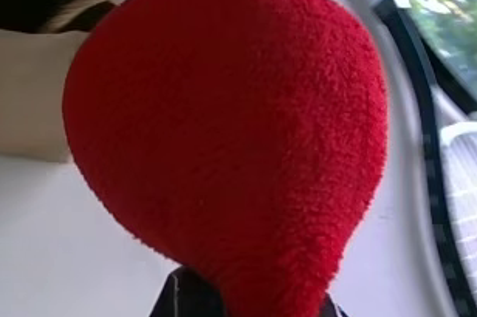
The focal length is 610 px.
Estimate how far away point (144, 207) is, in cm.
8.7
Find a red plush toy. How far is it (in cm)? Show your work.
Position in the image: (228, 104)
Endpoints: (158, 250), (386, 105)
Apparent size = sqrt((386 - 158)^2 + (250 - 105)^2) = 270 px
Real size: about 3.6 cm
Distance = focal length * real size / apparent size = 610 * 3.6 / 270 = 8.1 cm
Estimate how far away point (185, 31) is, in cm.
8.4
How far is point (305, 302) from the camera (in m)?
0.070
